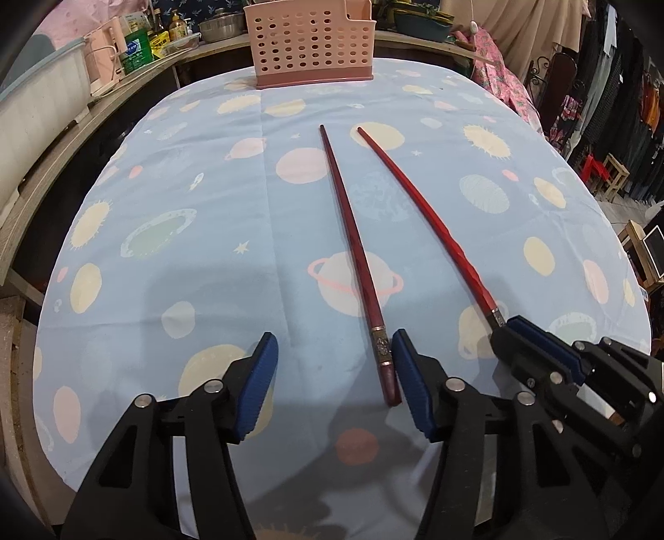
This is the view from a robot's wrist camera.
closest to lens, the spot at pixel <174, 122> or the worktop @ <174, 249> = worktop @ <174, 249>
closest to lens, the spot at pixel <462, 177> or the spot at pixel <309, 87> = spot at pixel <462, 177>
less depth (the spot at pixel <525, 260> vs the spot at pixel <187, 78>) = spot at pixel <525, 260>
the spot at pixel <184, 449> depth (from camera) (millimetres) = 93
the spot at pixel <506, 415> z-depth (millimetres) = 61
the spot at pixel <506, 415> distance from the worktop @ <174, 249> (millimetres) = 207
the spot at pixel <525, 260> to the spot at pixel <174, 122> straight line (millimetres) = 437
